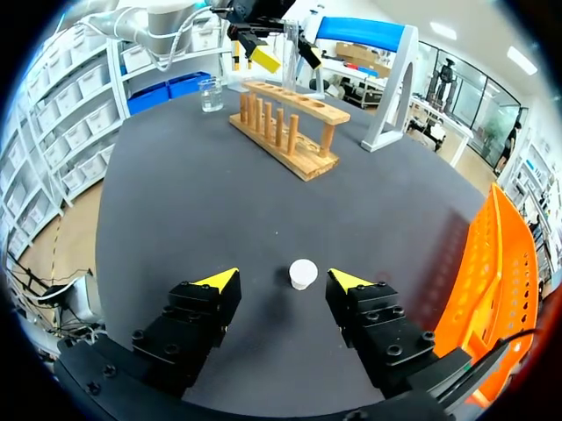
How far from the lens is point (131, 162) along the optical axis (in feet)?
0.881

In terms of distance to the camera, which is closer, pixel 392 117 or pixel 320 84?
pixel 320 84

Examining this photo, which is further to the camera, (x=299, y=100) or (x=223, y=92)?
(x=223, y=92)

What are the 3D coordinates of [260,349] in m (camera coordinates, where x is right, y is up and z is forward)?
(-0.019, -0.115, 0.113)

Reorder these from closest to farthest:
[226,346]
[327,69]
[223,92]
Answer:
[226,346], [223,92], [327,69]

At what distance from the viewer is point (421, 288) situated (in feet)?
0.473

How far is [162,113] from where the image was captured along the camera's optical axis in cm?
44.5

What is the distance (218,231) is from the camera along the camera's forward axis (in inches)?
7.33

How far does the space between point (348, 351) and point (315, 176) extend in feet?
0.697

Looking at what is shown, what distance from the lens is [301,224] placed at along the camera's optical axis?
198 mm

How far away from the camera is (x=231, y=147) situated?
293 millimetres

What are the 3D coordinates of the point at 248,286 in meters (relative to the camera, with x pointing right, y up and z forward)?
(-0.032, -0.072, 0.151)

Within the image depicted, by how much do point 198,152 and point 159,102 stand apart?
1.602 m

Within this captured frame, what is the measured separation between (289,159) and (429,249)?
22.6 cm

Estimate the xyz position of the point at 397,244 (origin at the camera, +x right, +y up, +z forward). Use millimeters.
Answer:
(130, -46, 182)

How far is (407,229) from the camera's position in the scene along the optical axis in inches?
7.74

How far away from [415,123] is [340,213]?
333.9 cm

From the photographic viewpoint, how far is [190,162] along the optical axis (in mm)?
265

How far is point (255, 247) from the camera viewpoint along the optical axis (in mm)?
177

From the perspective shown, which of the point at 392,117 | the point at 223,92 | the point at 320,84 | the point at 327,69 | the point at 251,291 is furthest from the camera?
the point at 327,69

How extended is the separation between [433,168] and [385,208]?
0.730ft

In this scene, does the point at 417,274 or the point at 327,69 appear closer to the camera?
the point at 417,274

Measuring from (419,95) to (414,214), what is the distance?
2.134m
